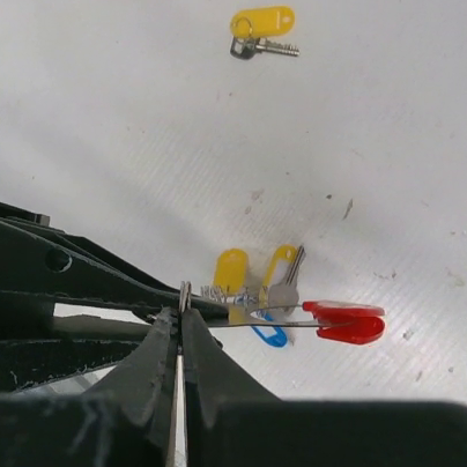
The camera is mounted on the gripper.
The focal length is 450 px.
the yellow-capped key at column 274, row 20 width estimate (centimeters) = 2
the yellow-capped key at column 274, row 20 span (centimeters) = 5
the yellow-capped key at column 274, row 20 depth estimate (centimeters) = 34
